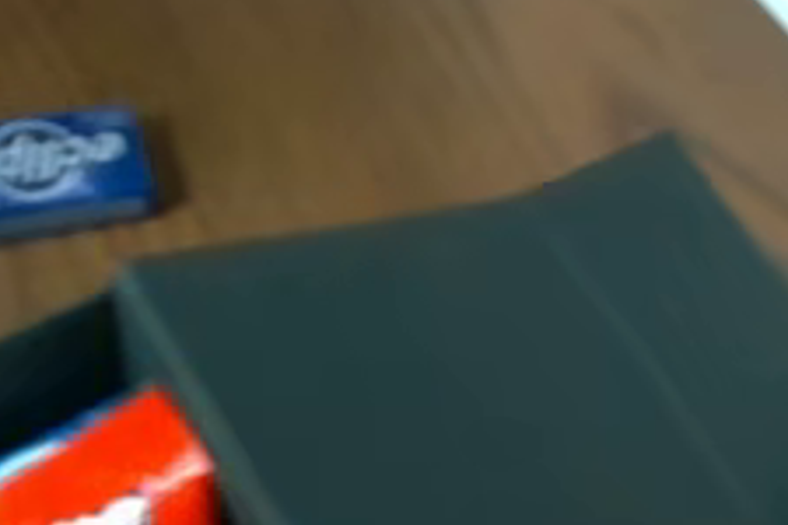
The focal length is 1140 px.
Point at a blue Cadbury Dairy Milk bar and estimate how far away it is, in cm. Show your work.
Pixel: (40, 173)
Opposite edges: (18, 122), (35, 233)
Span in pixels = √((35 − 18)² + (233 − 122)²) = 112 px
Actual span ≈ 3.8 cm
Depth = focal length × actual span / span in pixels = 1140 × 3.8 / 112 = 38.7 cm
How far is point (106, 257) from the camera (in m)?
0.397
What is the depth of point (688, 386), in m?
0.430
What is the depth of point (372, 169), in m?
0.440
